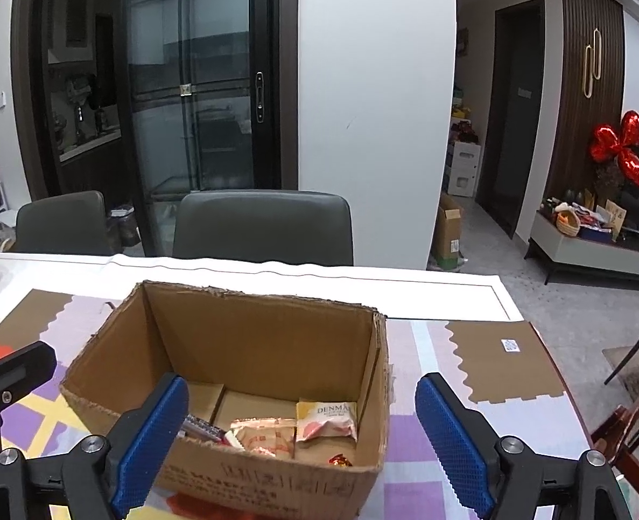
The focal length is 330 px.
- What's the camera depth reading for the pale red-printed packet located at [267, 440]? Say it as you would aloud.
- Twenty-seven centimetres.
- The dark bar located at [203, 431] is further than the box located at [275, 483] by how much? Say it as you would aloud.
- Eleven centimetres.
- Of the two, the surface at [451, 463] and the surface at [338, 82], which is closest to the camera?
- The surface at [451, 463].
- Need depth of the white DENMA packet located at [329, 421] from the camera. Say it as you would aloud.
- Twenty-nine centimetres.
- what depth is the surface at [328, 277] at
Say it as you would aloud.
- Sixty centimetres.
